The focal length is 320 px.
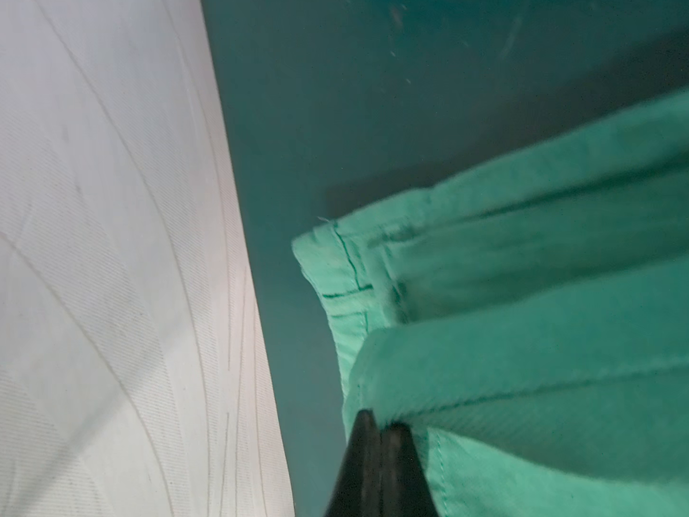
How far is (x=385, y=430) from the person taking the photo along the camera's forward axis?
0.084 metres

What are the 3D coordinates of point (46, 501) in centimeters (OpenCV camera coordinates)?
(-21.0, 16.3, 26.1)

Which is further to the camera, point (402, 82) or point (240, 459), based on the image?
point (240, 459)

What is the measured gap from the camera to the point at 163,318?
1.011ft

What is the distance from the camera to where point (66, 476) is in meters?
0.268

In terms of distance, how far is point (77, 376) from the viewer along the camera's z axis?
0.890 ft

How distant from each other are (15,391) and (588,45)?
1.257ft

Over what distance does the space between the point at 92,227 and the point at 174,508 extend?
0.240 meters

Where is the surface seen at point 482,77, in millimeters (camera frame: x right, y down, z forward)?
(66, -80, 143)

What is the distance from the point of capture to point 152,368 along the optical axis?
302 millimetres

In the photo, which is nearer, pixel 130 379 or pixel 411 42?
pixel 411 42

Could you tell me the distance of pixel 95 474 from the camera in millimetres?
278

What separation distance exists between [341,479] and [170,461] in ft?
1.027

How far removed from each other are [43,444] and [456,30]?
0.367 meters

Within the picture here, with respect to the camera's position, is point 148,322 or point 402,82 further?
point 148,322

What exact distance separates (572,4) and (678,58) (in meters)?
0.043

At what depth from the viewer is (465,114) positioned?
0.152 metres

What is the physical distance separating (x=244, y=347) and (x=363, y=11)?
305 millimetres

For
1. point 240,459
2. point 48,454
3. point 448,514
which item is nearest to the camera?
point 448,514

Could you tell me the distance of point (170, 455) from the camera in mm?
312

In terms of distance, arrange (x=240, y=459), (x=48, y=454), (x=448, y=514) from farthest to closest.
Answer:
(x=240, y=459) > (x=48, y=454) > (x=448, y=514)

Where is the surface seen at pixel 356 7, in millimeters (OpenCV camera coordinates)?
(8, -135, 182)

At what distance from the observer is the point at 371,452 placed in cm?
7.7
